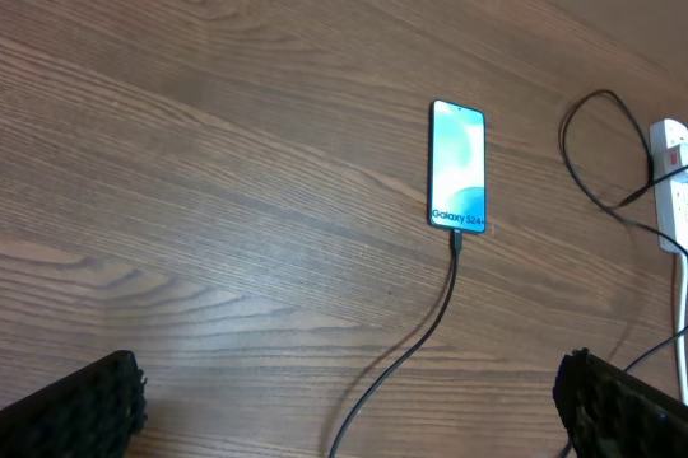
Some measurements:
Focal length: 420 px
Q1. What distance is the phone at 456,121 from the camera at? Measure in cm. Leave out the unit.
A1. 49.9

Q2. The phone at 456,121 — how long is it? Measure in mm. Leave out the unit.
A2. 154

